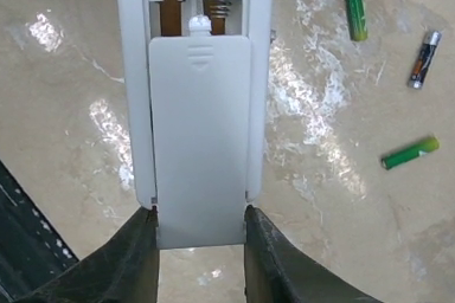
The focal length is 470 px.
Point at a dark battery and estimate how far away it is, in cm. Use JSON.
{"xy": [423, 64], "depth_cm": 34.1}
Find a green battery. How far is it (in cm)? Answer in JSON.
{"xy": [420, 148], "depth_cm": 35.5}
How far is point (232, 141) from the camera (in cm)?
12.1
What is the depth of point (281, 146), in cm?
36.0
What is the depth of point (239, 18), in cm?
10.9
